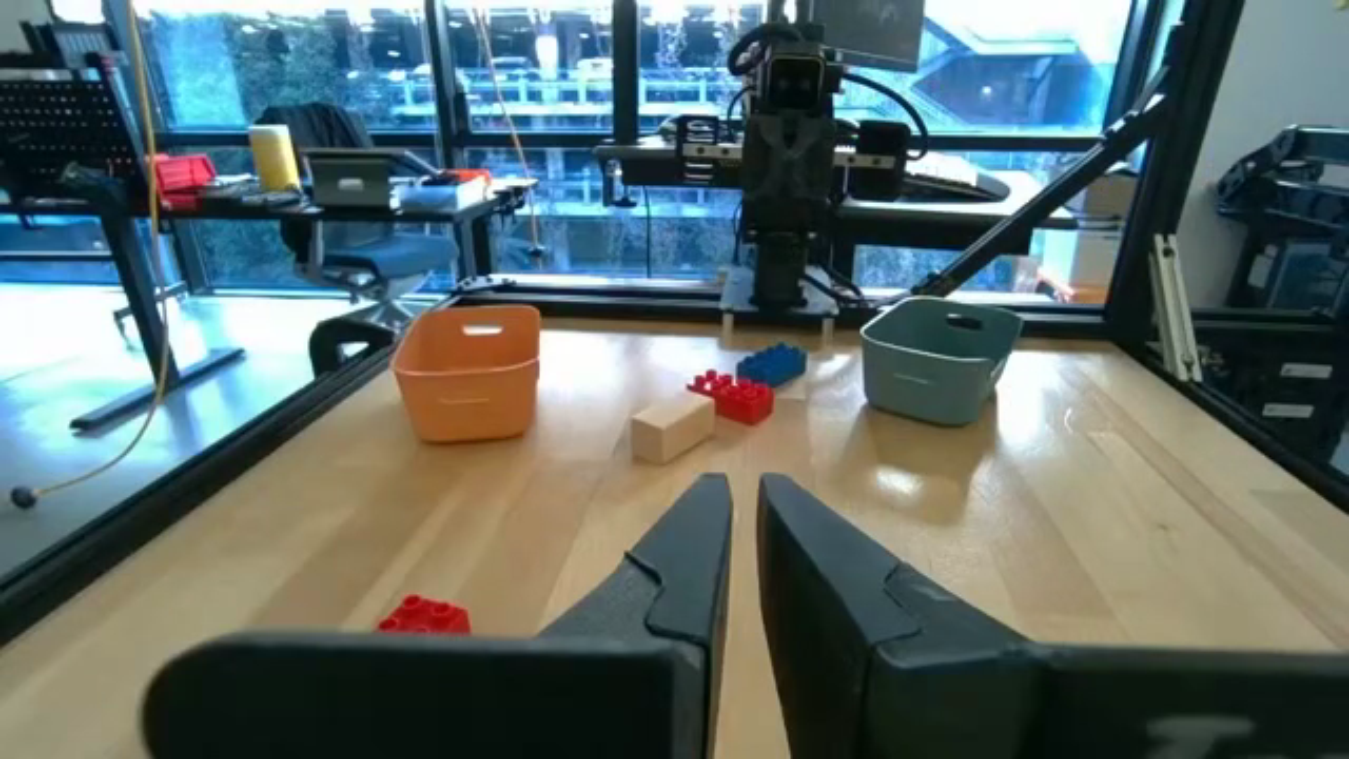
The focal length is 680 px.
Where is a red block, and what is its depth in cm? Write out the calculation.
Position in the image: (424, 614)
Edges: (390, 614), (466, 614)
Size in pixels = 466 − 390 = 76 px
Real size ≈ 3.3 cm
Depth = focal length × real size ÷ size in pixels = 680 × 3.3 ÷ 76 = 29.5 cm
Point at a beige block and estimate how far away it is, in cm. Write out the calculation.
Position in the image: (671, 424)
Edges: (661, 403), (684, 450)
Size in pixels = √((684 − 661)² + (450 − 403)²) = 52 px
Real size ≈ 3.8 cm
Depth = focal length × real size ÷ size in pixels = 680 × 3.8 ÷ 52 = 49.7 cm
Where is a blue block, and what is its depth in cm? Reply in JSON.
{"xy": [774, 365], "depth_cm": 60.7}
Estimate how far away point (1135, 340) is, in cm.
70.6
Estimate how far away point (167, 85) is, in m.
3.533
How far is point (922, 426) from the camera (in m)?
0.534
